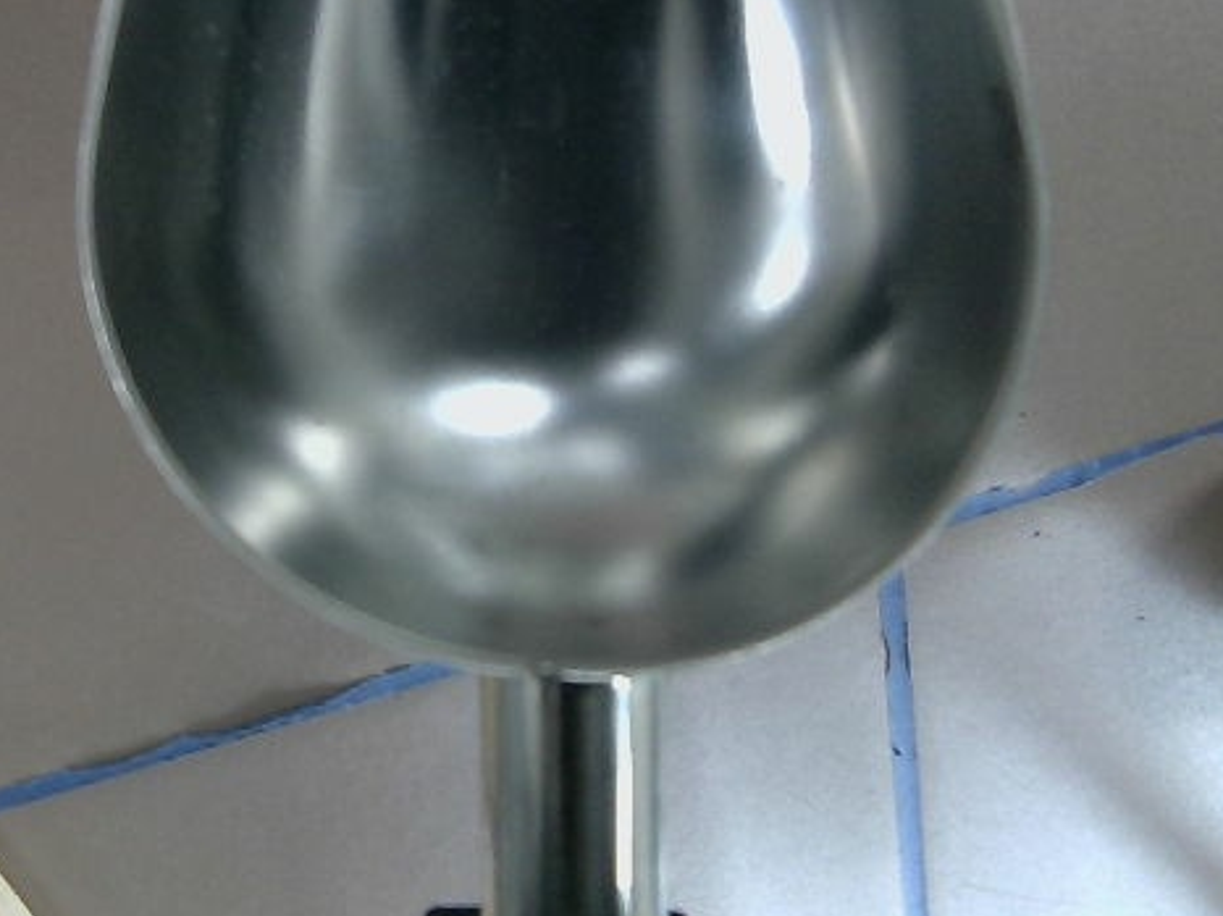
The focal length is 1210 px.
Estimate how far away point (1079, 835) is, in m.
0.53
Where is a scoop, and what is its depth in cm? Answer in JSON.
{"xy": [560, 203], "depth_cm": 15.0}
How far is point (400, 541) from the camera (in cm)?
13.6
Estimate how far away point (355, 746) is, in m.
0.43
